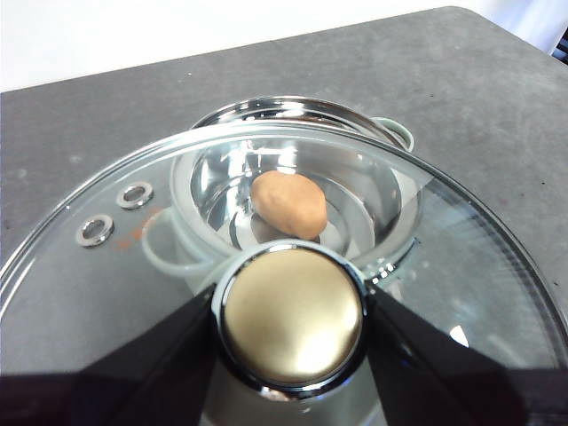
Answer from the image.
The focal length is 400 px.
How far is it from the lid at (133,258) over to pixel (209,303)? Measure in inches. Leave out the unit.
4
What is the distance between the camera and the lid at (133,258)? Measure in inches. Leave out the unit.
7
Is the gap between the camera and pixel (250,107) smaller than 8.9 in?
no
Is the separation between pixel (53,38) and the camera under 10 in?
no
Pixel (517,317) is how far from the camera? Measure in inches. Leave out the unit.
7
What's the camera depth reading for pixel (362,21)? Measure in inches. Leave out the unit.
36
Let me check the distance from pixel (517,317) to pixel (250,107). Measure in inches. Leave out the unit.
14
